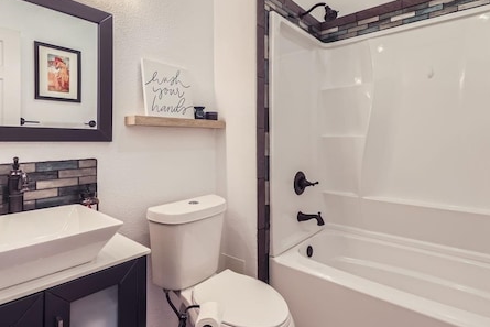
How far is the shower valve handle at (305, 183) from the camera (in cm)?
209.6
